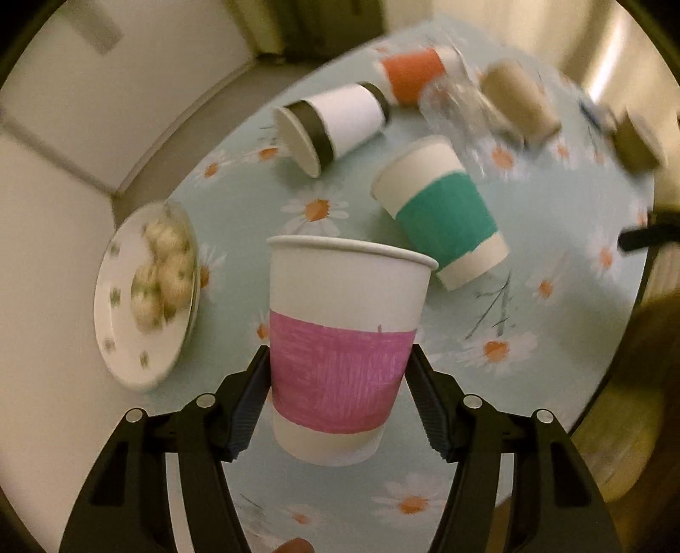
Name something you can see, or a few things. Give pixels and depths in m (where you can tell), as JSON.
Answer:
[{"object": "teal-banded cup", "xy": [442, 213], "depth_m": 0.148}, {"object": "pink band", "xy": [340, 353]}, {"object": "black-banded cup", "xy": [336, 121], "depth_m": 0.184}, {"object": "orange-banded cup", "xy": [412, 75], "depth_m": 0.189}]

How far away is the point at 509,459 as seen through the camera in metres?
0.153

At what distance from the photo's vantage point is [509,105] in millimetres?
183

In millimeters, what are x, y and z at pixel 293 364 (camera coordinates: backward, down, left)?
(-91, 29, 17)

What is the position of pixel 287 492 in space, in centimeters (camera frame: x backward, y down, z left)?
(-18.0, 18.9, 4.9)

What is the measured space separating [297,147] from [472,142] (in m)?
0.170

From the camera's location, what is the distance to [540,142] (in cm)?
19.3

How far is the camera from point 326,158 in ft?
0.660

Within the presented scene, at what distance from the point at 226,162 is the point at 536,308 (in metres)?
0.355

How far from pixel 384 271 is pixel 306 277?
2.5 centimetres

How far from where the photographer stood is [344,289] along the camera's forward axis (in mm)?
83

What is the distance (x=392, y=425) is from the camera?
0.181 metres

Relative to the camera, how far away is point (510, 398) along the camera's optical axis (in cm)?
16.7

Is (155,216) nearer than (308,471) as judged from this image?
No

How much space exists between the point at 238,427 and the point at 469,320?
0.179 meters

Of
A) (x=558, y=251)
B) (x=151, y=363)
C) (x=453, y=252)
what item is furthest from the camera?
(x=151, y=363)

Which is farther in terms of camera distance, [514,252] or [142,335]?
[142,335]

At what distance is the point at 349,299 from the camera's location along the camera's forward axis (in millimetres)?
83
